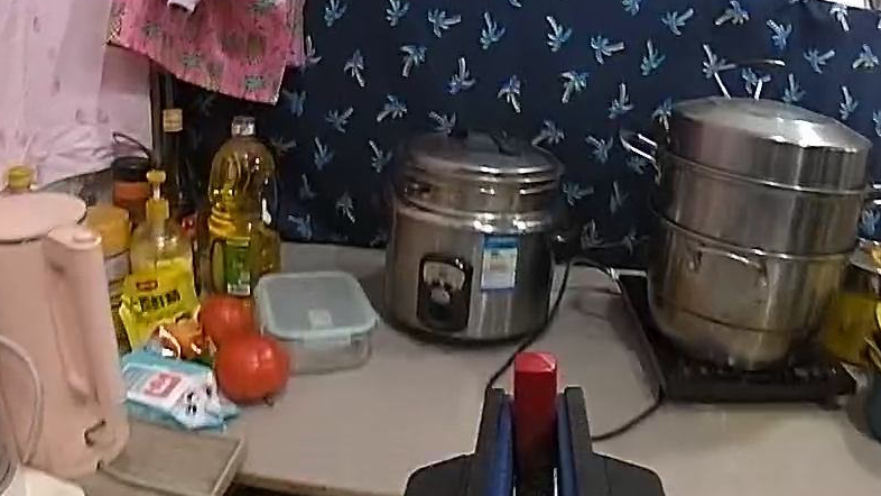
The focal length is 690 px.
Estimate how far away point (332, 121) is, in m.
1.126
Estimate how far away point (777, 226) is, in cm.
78.0
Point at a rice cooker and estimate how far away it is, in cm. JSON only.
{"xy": [473, 201], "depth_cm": 87.1}
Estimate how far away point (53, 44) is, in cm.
76.1
